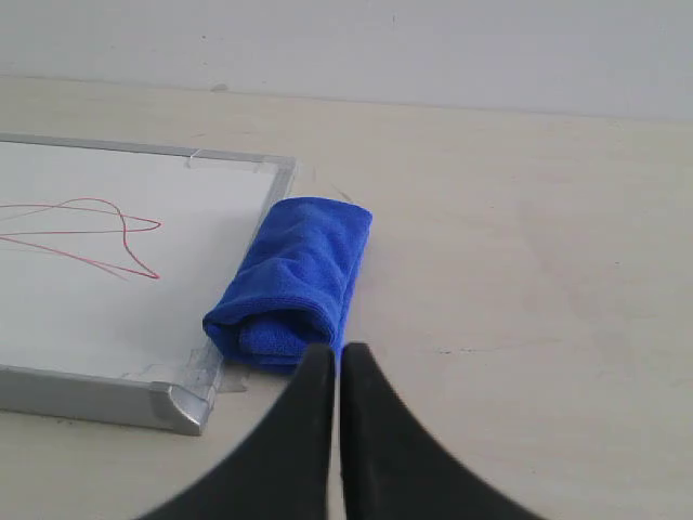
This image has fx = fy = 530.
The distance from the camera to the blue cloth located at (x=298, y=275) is 13.2 inches.
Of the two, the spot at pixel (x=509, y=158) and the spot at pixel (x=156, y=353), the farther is the spot at pixel (x=509, y=158).
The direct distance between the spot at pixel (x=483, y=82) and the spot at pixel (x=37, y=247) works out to 19.5 inches.
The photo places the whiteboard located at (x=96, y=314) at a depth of 14.3 inches.
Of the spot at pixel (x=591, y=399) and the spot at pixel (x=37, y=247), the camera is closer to the spot at pixel (x=591, y=399).
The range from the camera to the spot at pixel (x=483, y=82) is 25.0 inches.
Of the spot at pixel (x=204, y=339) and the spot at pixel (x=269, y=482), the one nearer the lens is the spot at pixel (x=269, y=482).
